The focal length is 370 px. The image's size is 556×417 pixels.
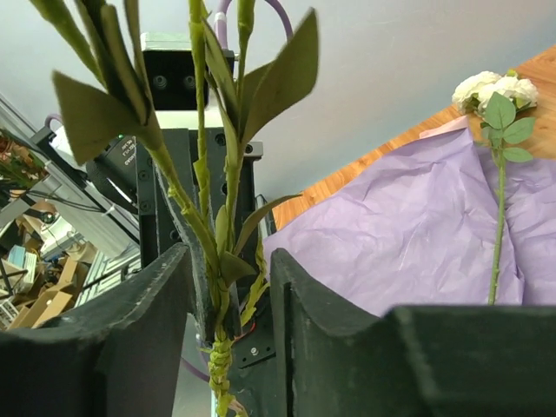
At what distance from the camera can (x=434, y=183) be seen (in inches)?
21.25

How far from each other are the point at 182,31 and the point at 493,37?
0.566 meters

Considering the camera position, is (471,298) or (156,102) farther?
(471,298)

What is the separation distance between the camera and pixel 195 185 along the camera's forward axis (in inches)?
7.81

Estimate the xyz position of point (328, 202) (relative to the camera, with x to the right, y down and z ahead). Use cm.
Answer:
(8.2, -0.9, 62.4)

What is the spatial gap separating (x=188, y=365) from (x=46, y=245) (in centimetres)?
114.0

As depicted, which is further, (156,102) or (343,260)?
(343,260)

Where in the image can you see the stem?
(221, 252)

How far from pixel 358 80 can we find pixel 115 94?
698 millimetres

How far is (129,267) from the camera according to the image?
95.4cm

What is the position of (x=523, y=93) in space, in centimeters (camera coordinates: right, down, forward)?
(35.9, -16.9, 57.7)

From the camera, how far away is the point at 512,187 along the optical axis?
0.519 metres

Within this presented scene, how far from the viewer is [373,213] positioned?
585 mm

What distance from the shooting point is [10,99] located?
0.655 meters

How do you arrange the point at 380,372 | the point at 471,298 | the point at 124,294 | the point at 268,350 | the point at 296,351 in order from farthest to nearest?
the point at 268,350
the point at 471,298
the point at 124,294
the point at 296,351
the point at 380,372

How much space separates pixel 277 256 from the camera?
126 mm

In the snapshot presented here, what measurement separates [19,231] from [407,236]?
3938 mm

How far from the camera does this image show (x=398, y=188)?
57.1 cm
